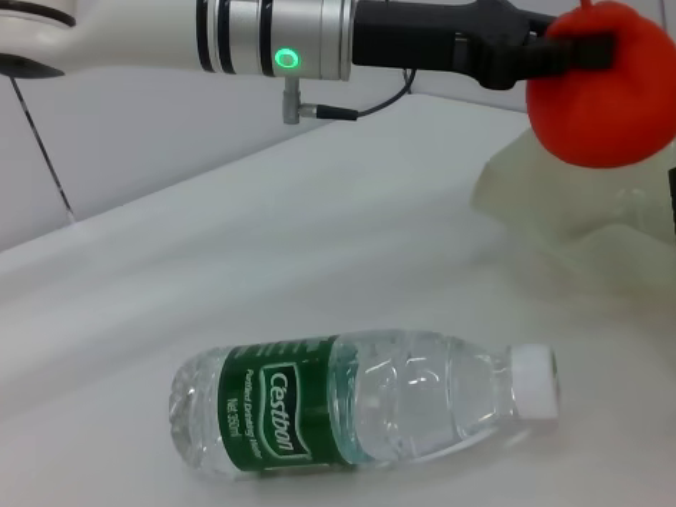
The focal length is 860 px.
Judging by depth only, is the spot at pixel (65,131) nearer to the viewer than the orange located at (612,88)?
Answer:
Nope.
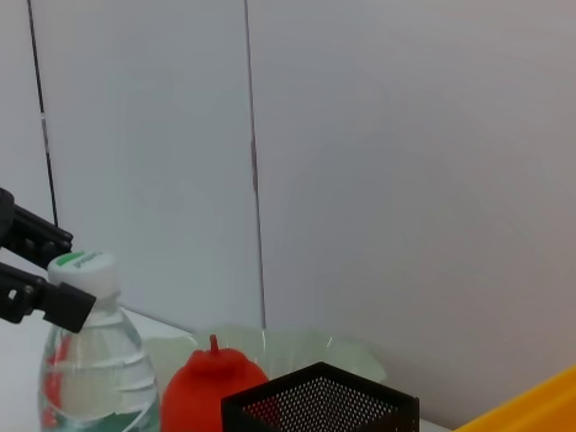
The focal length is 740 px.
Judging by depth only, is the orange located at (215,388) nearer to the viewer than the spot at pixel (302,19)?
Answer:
Yep.
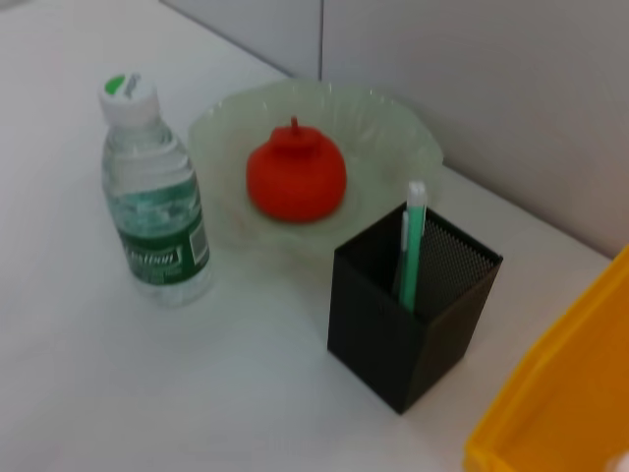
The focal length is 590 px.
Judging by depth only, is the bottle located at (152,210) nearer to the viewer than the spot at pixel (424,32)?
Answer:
Yep.
